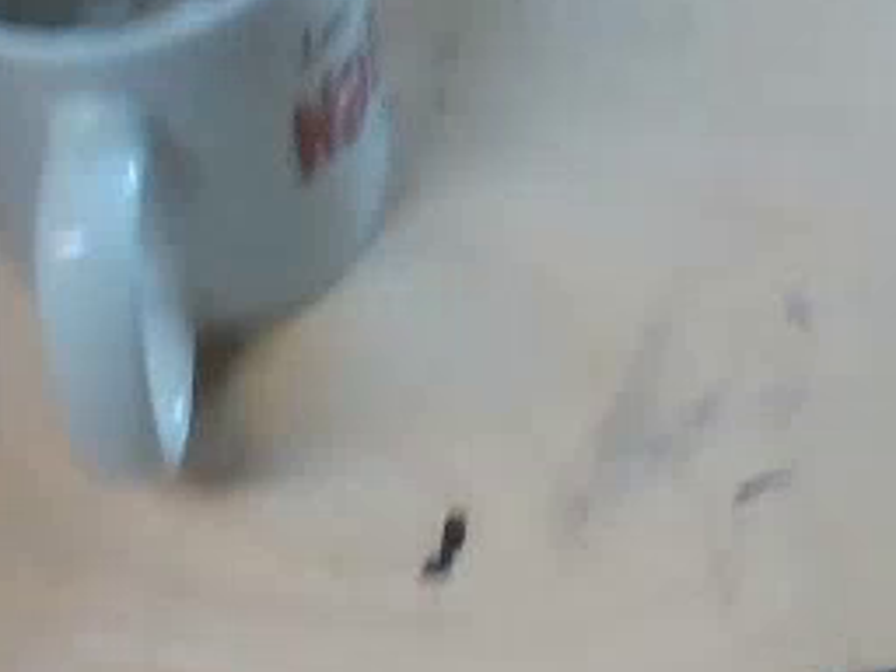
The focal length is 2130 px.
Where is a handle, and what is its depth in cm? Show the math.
Location: (110, 288)
Edges: (69, 100), (149, 473)
Apparent span = sqrt((149 - 69)**2 + (473 - 100)**2) = 381 px
Real span ~ 6.3 cm
Depth = focal length * real span / apparent span = 2130 * 6.3 / 381 = 35.2 cm
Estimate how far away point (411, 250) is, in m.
0.406
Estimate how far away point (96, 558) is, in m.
0.384
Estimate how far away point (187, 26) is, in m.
0.321
